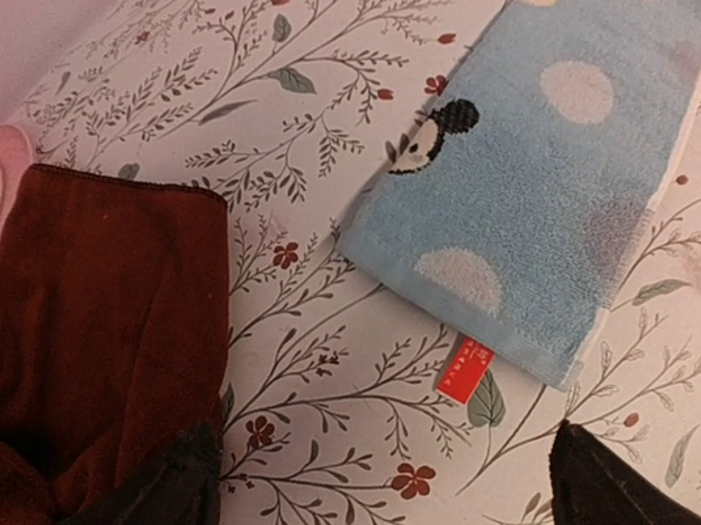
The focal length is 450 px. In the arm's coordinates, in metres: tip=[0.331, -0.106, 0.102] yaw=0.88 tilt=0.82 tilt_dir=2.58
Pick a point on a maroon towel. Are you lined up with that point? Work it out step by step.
Maroon towel: at (101, 351)
Where the gripper would land if lowered vertically: (416, 421)
Gap right in the image: about -0.179 m
Gap up in the image: about 0.025 m
Image right, in the arm's axes = (cos(yaw), sin(yaw)) = (cos(0.88), sin(0.88)) = (0.637, 0.771)
Image up, in the arm's axes = (-sin(yaw), cos(yaw)) = (-0.771, 0.637)
Move = gap right * image right + gap up * image up = -0.179 * (0.637, 0.771) + 0.025 * (-0.771, 0.637) = (-0.133, -0.122) m
Target = tip + move = (0.331, -0.106) + (-0.133, -0.122) = (0.198, -0.228) m
Length of the move = sqrt((-0.133)^2 + (-0.122)^2) = 0.180 m
Lined up (within 0.02 m)? 0.180 >= 0.02, so no
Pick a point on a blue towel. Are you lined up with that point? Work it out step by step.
Blue towel: at (502, 223)
Where the gripper would land if lowered vertically: (416, 421)
Gap right in the image: about 0.043 m
Gap up in the image: about 0.089 m
Image right, in the arm's axes = (cos(yaw), sin(yaw)) = (cos(0.88), sin(0.88)) = (0.637, 0.771)
Image up, in the arm's axes = (-sin(yaw), cos(yaw)) = (-0.771, 0.637)
Move = gap right * image right + gap up * image up = 0.043 * (0.637, 0.771) + 0.089 * (-0.771, 0.637) = (-0.041, 0.090) m
Target = tip + move = (0.331, -0.106) + (-0.041, 0.090) = (0.290, -0.016) m
Length of the move = sqrt((-0.041)^2 + 0.090^2) = 0.099 m
Lined up (within 0.02 m)? 0.099 >= 0.02, so no
